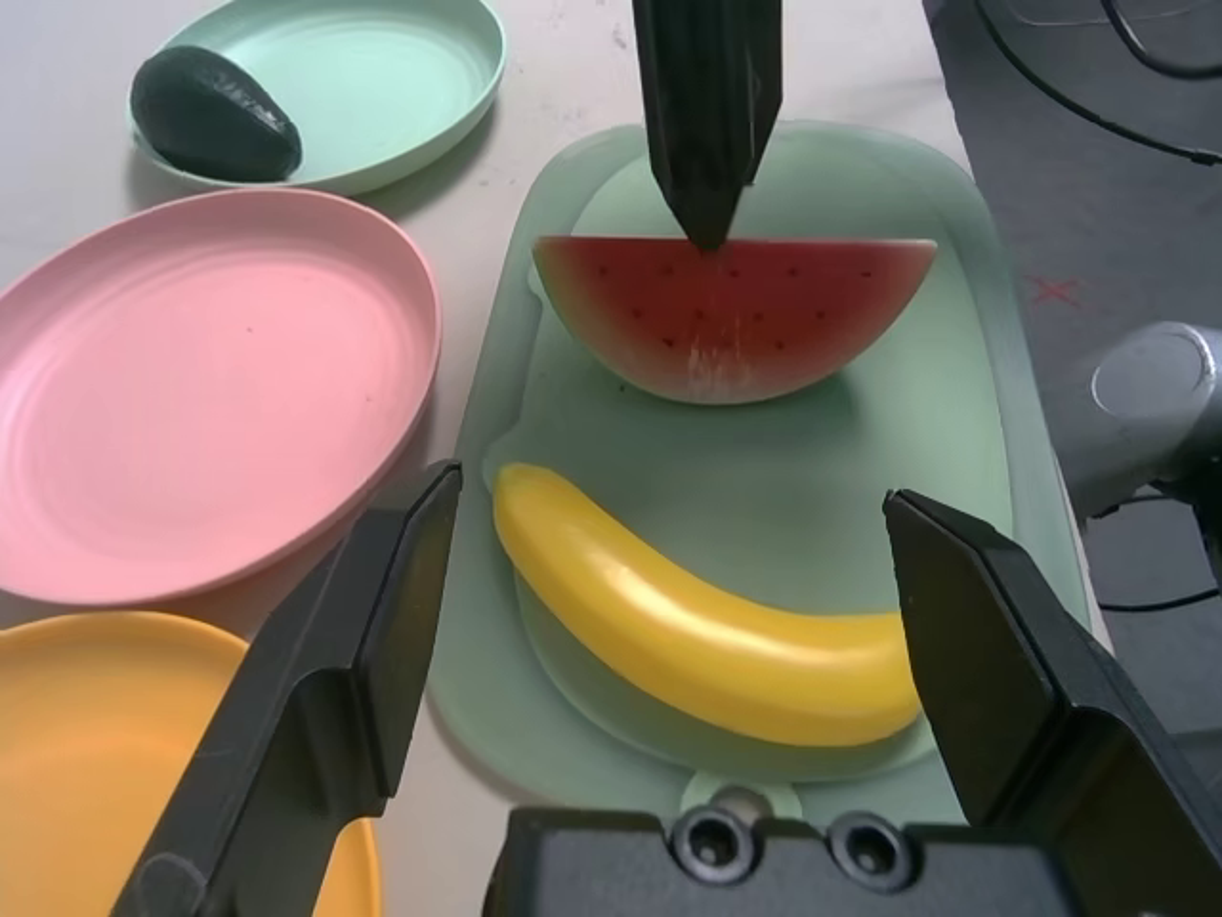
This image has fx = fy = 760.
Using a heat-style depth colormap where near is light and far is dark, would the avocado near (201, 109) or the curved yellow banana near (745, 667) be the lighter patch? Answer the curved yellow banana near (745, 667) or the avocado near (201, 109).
the curved yellow banana

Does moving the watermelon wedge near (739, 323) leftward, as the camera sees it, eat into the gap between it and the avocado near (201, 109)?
yes

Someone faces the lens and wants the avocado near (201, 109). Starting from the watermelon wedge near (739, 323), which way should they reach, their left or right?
right

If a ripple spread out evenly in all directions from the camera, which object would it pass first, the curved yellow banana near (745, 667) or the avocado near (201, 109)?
the curved yellow banana

